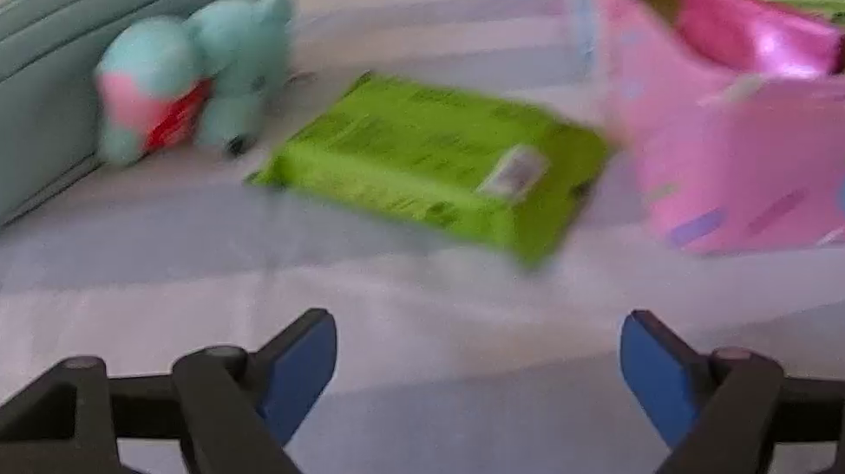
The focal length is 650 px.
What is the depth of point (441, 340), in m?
0.213
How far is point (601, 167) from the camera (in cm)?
27.6
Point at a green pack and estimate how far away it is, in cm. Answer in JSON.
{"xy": [494, 172], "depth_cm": 23.7}
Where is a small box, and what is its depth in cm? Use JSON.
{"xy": [744, 164], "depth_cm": 20.9}
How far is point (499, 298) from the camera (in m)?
0.228
